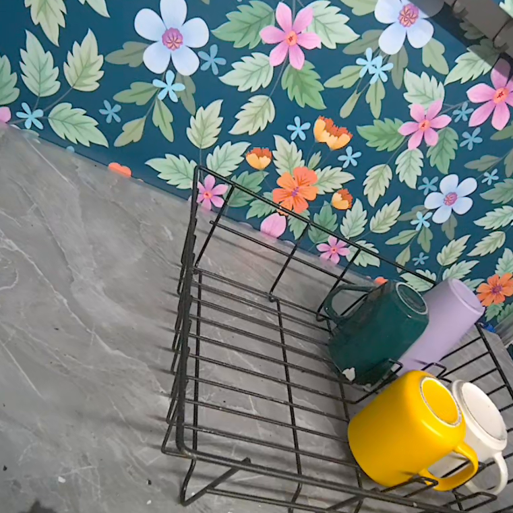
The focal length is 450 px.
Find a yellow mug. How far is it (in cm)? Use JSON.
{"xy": [410, 426], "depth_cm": 42.7}
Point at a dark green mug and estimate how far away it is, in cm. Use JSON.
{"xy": [379, 328], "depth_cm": 51.8}
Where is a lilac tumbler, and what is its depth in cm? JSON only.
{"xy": [455, 308], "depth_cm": 56.5}
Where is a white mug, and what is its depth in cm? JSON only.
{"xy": [487, 432], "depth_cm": 48.7}
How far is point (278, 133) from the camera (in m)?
0.659
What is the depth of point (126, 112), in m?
0.610
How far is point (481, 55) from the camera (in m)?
0.619
